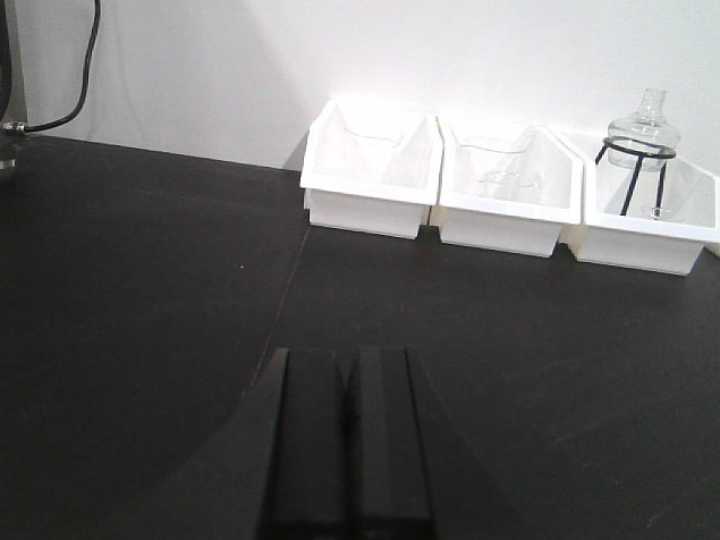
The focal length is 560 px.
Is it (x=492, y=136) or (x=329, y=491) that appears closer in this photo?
(x=329, y=491)

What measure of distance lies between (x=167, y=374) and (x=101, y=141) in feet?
1.956

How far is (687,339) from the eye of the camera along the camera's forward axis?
53.2cm

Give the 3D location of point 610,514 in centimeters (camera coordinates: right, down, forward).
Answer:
(14.4, 14.0, 33.6)

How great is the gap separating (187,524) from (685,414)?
0.455 metres

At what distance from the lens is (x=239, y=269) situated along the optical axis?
1.806 feet

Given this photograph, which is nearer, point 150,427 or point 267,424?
point 267,424

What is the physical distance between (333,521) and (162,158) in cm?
83.3

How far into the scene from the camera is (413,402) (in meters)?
0.096

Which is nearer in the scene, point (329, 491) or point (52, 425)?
point (329, 491)

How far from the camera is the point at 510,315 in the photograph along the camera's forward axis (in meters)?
0.533

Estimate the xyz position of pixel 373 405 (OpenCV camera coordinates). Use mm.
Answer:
(2, 22, 93)

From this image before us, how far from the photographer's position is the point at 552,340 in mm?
503

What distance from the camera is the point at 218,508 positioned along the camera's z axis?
0.067 metres

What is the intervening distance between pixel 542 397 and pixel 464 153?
0.357 m

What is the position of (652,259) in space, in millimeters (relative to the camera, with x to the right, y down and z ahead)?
(336, -13, 660)

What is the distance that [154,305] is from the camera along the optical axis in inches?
18.63

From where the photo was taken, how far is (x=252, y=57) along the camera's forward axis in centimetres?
78.3

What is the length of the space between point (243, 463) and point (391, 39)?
767mm

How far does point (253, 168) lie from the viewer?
83.9cm

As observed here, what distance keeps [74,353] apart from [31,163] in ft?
1.487

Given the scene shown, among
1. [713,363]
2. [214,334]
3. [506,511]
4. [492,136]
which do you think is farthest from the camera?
[492,136]

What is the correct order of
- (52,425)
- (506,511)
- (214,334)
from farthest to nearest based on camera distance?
(214,334)
(52,425)
(506,511)
